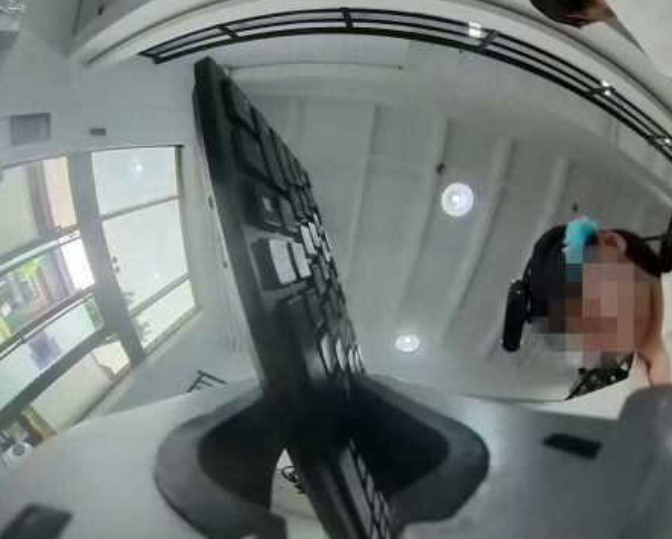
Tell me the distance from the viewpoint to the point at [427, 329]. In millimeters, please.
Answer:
4459 mm or so.
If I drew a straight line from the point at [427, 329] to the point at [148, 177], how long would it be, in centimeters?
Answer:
The distance is about 547.2 cm.
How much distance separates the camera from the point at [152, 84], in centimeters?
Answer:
Roughly 183.7 cm.
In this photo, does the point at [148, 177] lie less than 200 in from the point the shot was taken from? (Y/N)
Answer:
Y
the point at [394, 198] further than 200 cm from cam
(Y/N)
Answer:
Y
